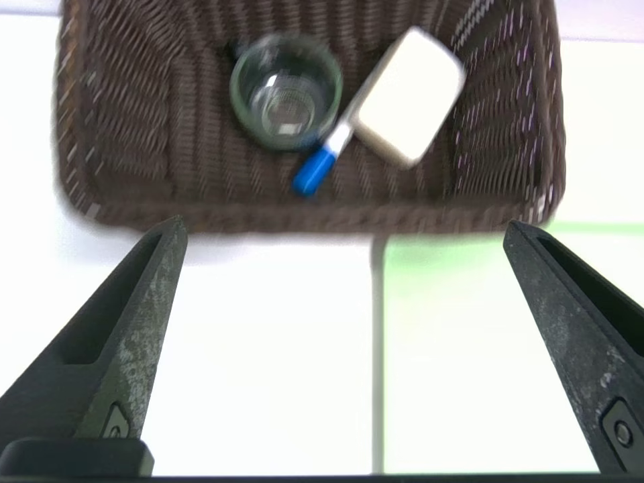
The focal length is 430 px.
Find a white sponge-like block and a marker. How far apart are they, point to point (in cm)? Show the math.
White sponge-like block: pixel (406, 97), depth ≈ 32.3 cm
Marker: pixel (322, 155), depth ≈ 33.2 cm
Gap in the image plane ≈ 7.5 cm
Depth gap = 33.2 - 32.3 = 0.9 cm
Total distance = √(gap in the image plane² + depth gap²) = √(7.5² + 0.9²) = 7.6 cm
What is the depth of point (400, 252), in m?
0.35
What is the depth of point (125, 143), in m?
0.29
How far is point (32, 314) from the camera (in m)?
0.33
